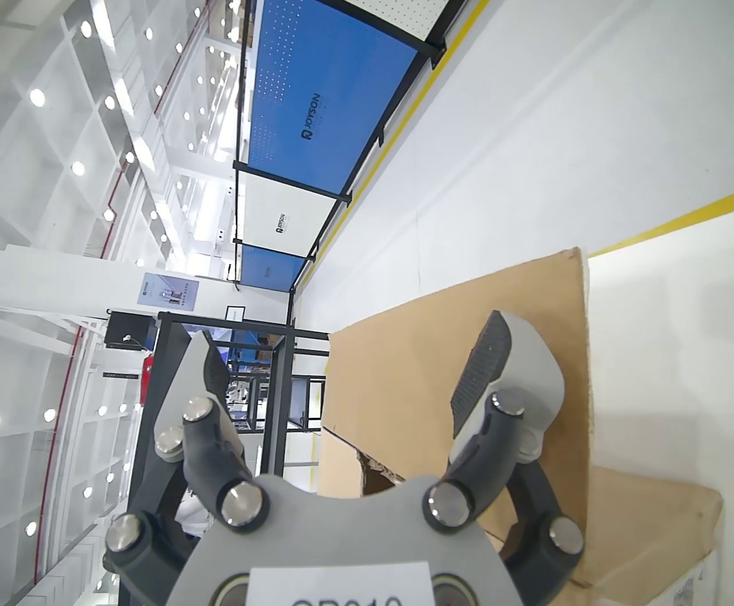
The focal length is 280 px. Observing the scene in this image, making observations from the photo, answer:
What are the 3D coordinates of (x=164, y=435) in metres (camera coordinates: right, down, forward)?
(-0.055, 0.037, 0.078)

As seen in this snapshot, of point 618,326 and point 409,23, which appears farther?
point 409,23

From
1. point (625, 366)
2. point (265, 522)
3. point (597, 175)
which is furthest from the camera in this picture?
point (597, 175)

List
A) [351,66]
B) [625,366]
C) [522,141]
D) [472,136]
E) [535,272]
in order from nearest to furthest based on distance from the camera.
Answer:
[535,272]
[625,366]
[522,141]
[472,136]
[351,66]

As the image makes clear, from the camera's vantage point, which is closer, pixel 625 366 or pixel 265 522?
pixel 265 522

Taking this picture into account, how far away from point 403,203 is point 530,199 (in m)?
1.002

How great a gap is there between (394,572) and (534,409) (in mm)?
53

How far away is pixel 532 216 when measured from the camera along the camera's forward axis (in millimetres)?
977

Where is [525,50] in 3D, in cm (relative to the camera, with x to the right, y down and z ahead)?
(73.3, -110.3, 108.5)

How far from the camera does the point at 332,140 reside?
7.820 ft

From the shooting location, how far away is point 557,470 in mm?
85

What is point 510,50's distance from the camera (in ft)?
3.823

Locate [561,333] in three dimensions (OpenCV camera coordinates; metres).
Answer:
(0.067, 0.010, 0.088)

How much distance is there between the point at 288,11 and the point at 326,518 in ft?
7.595

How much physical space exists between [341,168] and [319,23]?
1.177 metres

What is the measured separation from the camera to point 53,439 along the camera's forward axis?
135.61 inches

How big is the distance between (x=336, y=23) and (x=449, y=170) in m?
1.173

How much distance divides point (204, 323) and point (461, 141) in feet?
4.909

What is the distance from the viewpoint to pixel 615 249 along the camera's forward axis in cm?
21.8

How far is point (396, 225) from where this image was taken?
1927 millimetres

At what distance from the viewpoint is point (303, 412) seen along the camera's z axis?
66.76 inches

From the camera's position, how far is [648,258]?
0.193 meters
